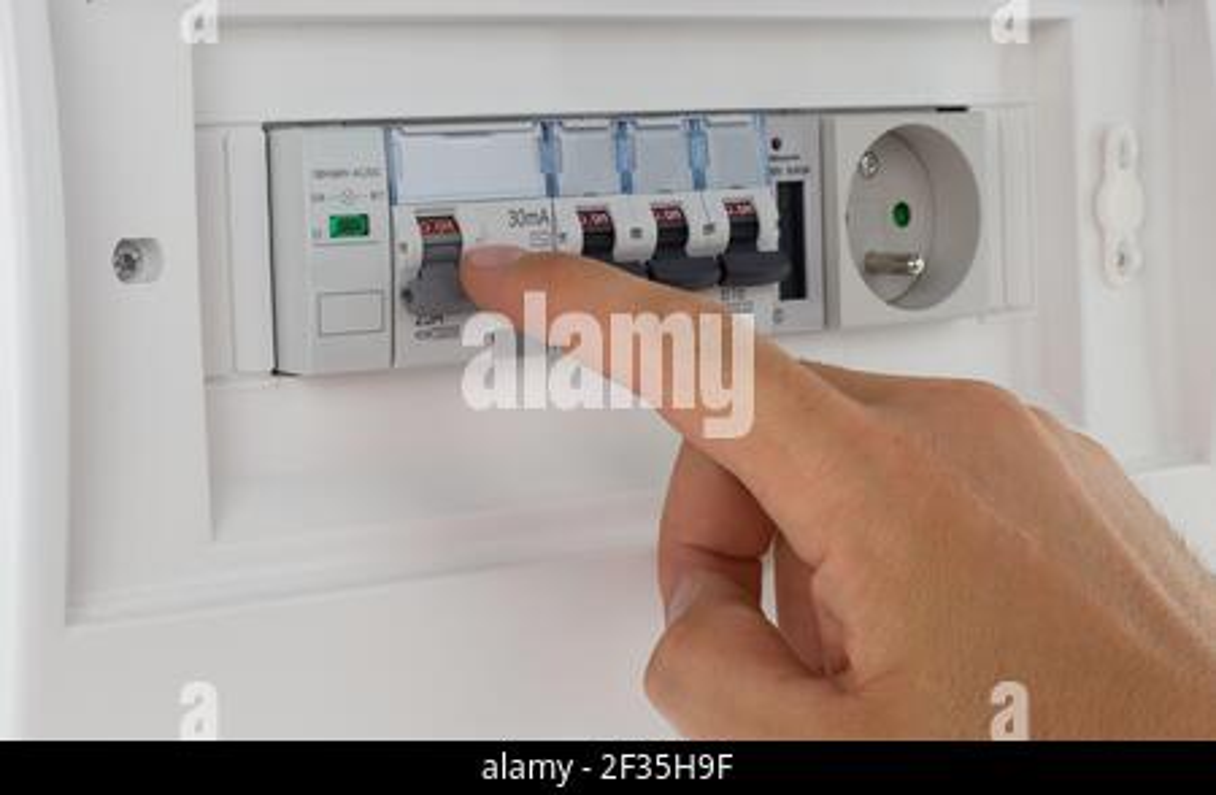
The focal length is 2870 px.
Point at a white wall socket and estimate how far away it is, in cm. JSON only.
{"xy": [909, 217], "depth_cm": 62.5}
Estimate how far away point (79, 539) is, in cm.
51.2
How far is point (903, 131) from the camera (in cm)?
61.4
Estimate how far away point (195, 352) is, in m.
0.52
